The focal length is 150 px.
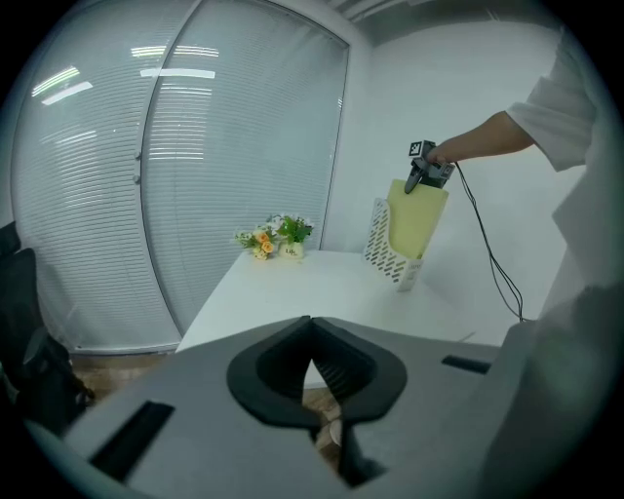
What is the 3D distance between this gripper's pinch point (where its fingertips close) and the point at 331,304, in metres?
0.295

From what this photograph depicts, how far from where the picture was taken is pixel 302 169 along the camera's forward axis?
851mm

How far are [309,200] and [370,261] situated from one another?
0.569 m

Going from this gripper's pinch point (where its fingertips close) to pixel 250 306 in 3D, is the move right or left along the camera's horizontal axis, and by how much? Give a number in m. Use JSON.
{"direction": "left", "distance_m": 0.157}

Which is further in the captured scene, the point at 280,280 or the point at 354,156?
the point at 354,156

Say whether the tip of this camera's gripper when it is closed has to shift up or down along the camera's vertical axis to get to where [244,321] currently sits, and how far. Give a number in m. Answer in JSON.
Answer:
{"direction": "down", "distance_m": 0.107}

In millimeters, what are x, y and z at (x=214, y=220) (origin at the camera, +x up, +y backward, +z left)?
(143, -678, 497)

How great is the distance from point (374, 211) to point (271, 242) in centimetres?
46.7

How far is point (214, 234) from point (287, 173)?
531 millimetres

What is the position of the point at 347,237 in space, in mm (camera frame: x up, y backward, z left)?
(97, -1274, -321)

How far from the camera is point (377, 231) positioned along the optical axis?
0.607 metres

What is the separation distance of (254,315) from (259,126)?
2.850 feet

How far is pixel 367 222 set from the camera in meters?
1.113

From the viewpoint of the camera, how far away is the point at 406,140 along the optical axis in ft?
2.470

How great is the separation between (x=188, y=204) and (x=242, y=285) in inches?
21.00

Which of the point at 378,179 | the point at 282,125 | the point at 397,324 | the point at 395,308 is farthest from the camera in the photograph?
the point at 378,179

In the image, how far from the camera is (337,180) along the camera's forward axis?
1.002m

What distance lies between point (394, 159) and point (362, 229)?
58.1 cm

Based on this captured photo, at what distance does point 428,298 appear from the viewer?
1.490 feet

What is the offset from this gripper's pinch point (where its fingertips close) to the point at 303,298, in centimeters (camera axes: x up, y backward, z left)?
(-8.5, -28.1, 2.8)

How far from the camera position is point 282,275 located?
0.484 m

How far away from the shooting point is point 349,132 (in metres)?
0.897

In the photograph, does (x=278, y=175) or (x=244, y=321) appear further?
(x=278, y=175)

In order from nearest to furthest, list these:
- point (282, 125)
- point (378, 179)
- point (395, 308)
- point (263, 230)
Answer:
1. point (395, 308)
2. point (263, 230)
3. point (282, 125)
4. point (378, 179)

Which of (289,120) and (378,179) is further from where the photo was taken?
(378,179)

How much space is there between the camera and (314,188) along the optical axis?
948 mm

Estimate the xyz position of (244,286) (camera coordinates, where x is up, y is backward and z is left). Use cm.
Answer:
(-11.0, -40.0, 19.4)
